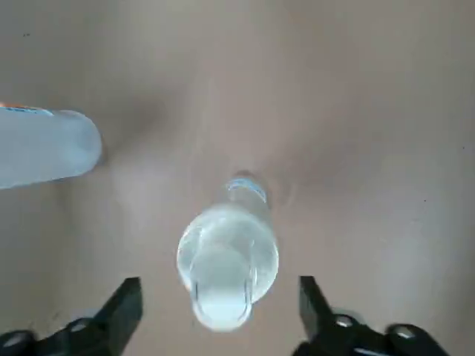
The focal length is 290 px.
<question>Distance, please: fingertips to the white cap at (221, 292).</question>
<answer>0.7 centimeters</answer>
